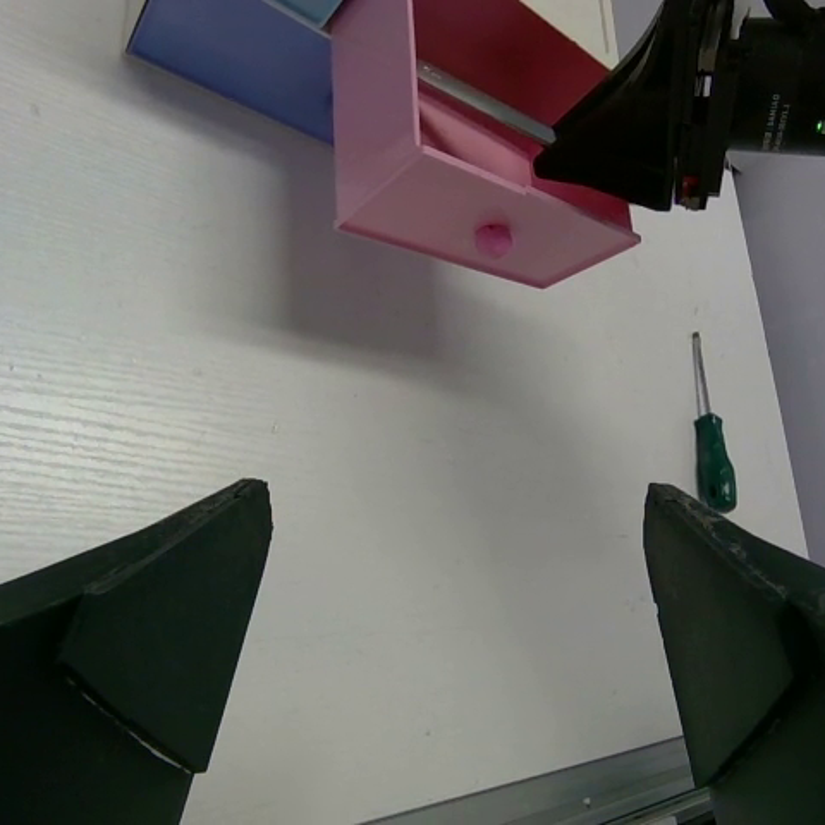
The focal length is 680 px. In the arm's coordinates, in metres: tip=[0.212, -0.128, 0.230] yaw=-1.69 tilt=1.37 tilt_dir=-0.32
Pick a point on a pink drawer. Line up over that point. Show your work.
Pink drawer: at (435, 179)
Where the gripper would land: (128, 596)
Gap right in the picture ≈ 0.048 m
Gap up in the picture ≈ 0.168 m
Picture right, in the arm's axes = (cos(yaw), sin(yaw)) = (cos(-1.69), sin(-1.69)) = (-0.119, -0.993)
Picture up, in the arm's axes = (-sin(yaw), cos(yaw)) = (0.993, -0.119)
Move = gap right * picture right + gap up * picture up = 0.048 * (-0.119, -0.993) + 0.168 * (0.993, -0.119) = (0.161, -0.068) m
Target = tip + move = (0.212, -0.128) + (0.161, -0.068) = (0.373, -0.196) m
Distance to move = sqrt(0.161^2 + (-0.068)^2) = 0.175 m
Lined up before the move (within 0.02 m)? 0.175 >= 0.02, so no
